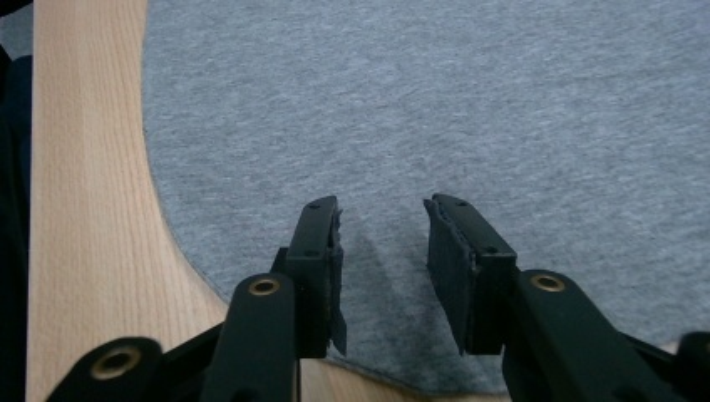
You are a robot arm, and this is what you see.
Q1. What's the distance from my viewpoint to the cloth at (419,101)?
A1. 7.4 inches

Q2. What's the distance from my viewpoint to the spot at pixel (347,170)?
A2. 6.9 inches

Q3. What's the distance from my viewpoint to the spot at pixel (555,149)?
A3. 6.7 inches

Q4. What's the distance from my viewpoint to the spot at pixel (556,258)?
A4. 6.0 inches

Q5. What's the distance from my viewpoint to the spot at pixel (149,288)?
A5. 6.4 inches

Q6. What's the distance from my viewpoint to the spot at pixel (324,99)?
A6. 7.6 inches

